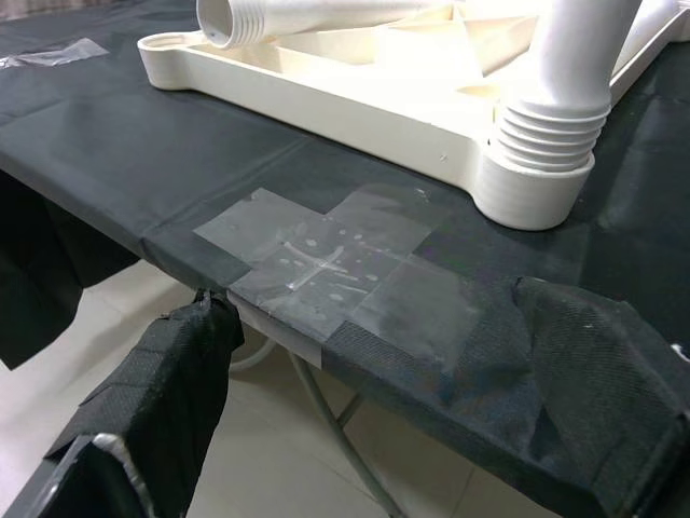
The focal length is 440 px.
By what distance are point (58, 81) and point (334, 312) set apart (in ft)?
1.266

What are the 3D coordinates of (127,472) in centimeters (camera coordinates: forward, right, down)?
(6.1, -3.2, 2.9)

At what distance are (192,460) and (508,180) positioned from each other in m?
0.215

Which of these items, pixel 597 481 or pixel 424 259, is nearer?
pixel 597 481

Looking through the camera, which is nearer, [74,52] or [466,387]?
[466,387]

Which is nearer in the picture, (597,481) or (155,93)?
(597,481)

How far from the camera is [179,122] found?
1.187 ft

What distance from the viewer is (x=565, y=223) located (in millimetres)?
265

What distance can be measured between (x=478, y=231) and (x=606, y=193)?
0.100 metres

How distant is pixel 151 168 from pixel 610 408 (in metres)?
0.311

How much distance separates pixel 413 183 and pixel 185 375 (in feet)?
0.801

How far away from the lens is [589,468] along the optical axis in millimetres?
75

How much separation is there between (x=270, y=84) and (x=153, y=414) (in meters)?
0.333

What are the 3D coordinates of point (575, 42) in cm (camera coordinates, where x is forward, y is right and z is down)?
(19.9, 10.1, -10.1)

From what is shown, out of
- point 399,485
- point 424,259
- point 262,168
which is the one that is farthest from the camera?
point 399,485

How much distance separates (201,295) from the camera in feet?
0.334

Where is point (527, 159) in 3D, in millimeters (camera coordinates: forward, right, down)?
(230, 92, -55)

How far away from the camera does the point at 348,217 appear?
273 millimetres

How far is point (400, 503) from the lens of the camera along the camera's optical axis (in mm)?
760

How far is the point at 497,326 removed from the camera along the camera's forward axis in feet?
0.684

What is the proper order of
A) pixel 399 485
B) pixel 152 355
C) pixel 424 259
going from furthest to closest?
1. pixel 399 485
2. pixel 424 259
3. pixel 152 355

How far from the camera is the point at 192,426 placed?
0.078m

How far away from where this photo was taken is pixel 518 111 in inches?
8.81
